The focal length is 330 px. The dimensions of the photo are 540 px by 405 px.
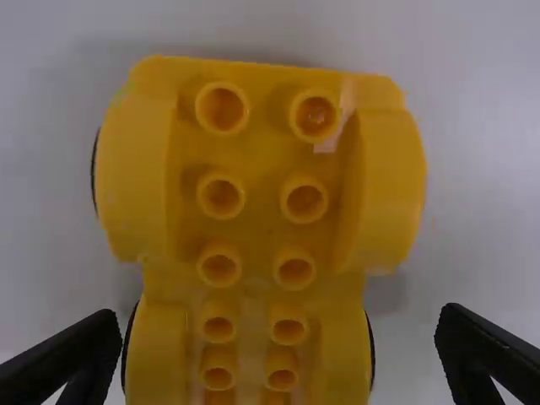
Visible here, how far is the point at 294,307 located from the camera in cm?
7.4

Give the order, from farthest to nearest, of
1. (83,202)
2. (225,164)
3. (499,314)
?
(499,314) > (83,202) > (225,164)

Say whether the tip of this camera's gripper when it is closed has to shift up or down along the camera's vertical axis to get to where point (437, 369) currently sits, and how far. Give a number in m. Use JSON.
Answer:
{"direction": "down", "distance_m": 0.026}

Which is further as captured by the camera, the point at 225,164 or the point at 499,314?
the point at 499,314

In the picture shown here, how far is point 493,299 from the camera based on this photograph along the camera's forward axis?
109 mm

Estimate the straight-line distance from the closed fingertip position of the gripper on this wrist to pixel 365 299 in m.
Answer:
0.03

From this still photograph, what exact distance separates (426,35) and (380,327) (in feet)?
0.29

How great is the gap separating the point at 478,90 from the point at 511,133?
0.053 feet

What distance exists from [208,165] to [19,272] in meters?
0.08

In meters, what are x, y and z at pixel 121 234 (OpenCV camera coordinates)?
(-0.026, 0.005, 0.055)

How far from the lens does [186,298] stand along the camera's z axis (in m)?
0.07

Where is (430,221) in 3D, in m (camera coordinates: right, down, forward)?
(0.045, 0.005, 0.096)

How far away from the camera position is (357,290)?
0.07 metres

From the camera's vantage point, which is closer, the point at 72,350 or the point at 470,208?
the point at 72,350

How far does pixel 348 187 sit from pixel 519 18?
0.06 meters

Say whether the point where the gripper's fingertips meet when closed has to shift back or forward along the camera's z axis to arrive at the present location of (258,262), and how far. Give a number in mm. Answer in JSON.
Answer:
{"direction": "back", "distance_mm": 25}

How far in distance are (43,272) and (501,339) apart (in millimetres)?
120

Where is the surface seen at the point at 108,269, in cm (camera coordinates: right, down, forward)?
(-5.0, 1.9, 9.6)

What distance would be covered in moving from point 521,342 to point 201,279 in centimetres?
6.9

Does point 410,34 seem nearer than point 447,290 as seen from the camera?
Yes

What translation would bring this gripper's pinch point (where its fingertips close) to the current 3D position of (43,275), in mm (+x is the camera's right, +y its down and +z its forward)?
(-69, -14, 1)

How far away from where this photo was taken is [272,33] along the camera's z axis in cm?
7.4

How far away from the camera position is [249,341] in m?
0.08

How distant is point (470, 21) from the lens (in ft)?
0.25

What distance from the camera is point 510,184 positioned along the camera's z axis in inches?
3.65

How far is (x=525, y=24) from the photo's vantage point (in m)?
0.08

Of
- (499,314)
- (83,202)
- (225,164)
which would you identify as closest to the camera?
(225,164)
